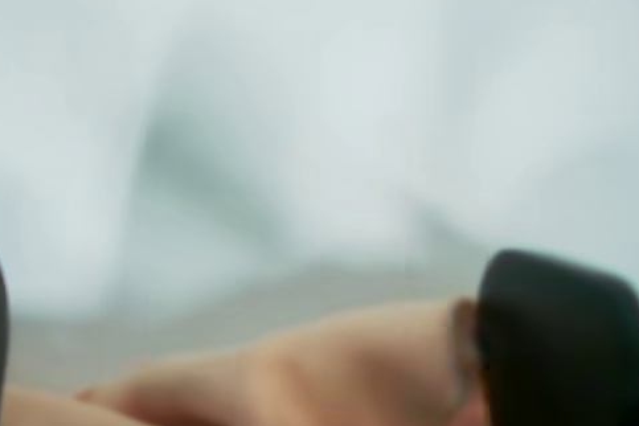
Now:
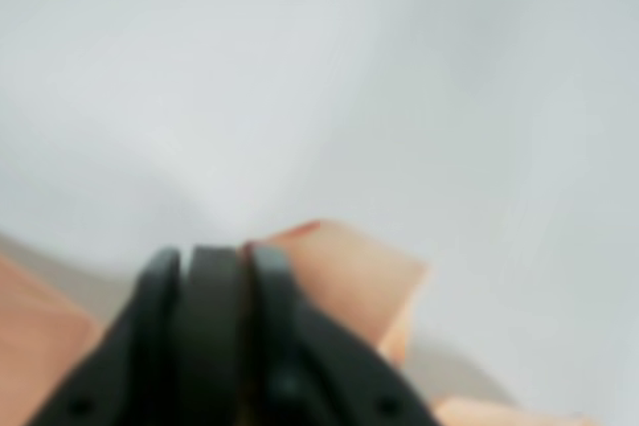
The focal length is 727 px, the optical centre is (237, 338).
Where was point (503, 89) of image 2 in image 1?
out of view
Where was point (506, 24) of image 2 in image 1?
out of view
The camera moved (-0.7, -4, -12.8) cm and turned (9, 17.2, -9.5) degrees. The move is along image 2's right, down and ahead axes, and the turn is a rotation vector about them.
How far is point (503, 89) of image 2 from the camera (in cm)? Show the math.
In image 1: out of view, so can't triangulate
Depth ~ 33.6 cm
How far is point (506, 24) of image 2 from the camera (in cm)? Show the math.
In image 1: out of view, so can't triangulate
Depth ~ 34.8 cm
